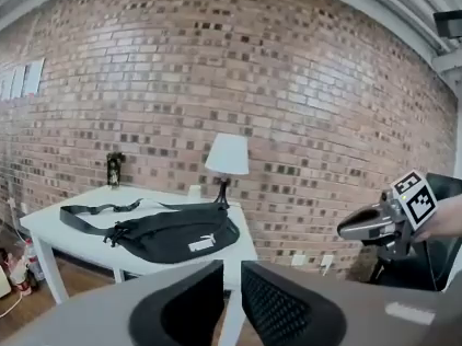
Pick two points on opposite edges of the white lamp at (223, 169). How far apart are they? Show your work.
Real size ≈ 17.8 cm
Edges: (208, 169), (247, 169)
Apparent size = 247 - 208 = 39 px
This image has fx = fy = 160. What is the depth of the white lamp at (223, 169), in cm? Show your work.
Distance = focal length * real size / apparent size = 160 * 17.8 / 39 = 73.0 cm
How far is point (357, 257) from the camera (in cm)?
109.3
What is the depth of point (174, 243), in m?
0.41
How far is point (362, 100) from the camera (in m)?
0.86
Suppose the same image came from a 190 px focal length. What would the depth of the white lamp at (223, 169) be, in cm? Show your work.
Distance = focal length * real size / apparent size = 190 * 17.8 / 39 = 86.7 cm
